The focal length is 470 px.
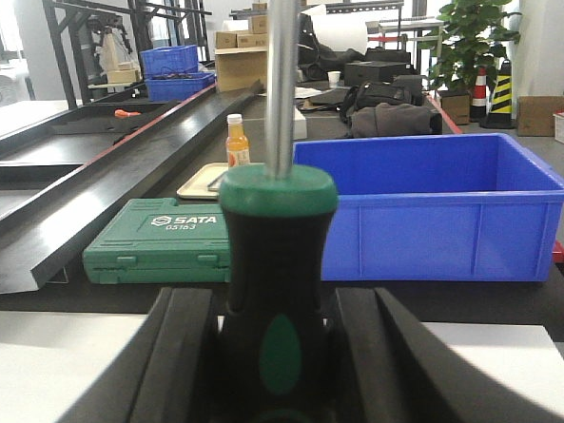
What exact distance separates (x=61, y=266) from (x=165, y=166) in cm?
52.2

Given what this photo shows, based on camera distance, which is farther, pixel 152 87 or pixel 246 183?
pixel 152 87

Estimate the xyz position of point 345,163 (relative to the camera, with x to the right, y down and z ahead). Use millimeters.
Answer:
(147, -111, 1082)

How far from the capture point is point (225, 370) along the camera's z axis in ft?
0.27

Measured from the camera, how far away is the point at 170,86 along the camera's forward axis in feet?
10.07

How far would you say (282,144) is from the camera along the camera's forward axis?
0.282 ft

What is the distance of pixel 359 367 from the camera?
0.330 feet

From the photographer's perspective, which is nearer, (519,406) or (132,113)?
(519,406)

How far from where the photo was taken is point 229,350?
0.11 m

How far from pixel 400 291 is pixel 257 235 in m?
0.78

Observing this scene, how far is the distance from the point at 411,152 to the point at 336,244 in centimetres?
36.0

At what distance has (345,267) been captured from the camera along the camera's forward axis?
2.756ft

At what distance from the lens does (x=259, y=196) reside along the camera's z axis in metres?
0.09

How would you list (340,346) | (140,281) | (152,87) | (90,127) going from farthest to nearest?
(152,87) > (90,127) > (140,281) > (340,346)

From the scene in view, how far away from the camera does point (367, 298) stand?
107 millimetres

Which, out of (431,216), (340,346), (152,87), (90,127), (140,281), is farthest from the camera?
(152,87)

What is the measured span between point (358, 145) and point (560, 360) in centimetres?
56.4

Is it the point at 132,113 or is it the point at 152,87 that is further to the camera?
the point at 152,87

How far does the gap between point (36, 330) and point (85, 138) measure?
1756 millimetres

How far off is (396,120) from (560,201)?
776 mm

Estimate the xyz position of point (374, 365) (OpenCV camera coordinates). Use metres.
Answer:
(0.019, 0.032, 0.100)

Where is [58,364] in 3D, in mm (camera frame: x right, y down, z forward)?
(-362, 248, 773)

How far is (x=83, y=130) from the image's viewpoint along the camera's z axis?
2.54 m
